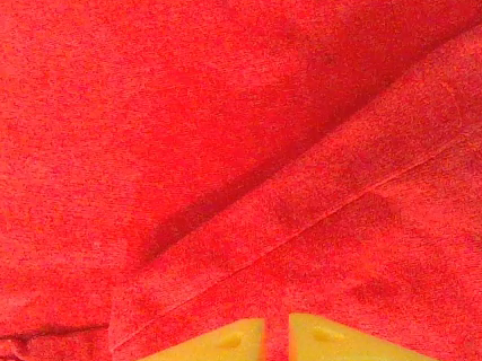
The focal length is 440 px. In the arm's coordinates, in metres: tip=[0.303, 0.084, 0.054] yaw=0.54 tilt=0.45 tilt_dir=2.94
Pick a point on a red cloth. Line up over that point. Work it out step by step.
Red cloth: pixel (199, 114)
Going straight down, the gripper lands at: (318, 275)
Offset right in the picture: about -0.036 m
Offset up in the picture: about 0.046 m
Picture right, in the arm's axes = (cos(yaw), sin(yaw)) = (cos(0.54), sin(0.54)) = (0.858, 0.514)
Picture up, in the arm's axes = (-sin(yaw), cos(yaw)) = (-0.514, 0.858)
Move = offset right * picture right + offset up * picture up = -0.036 * (0.858, 0.514) + 0.046 * (-0.514, 0.858) = (-0.055, 0.021) m
Target = tip + move = (0.303, 0.084) + (-0.055, 0.021) = (0.248, 0.105) m
Length of the move = sqrt((-0.055)^2 + 0.021^2) = 0.059 m
Lined up to begin with (within 0.02 m)? 0.059 >= 0.02, so no
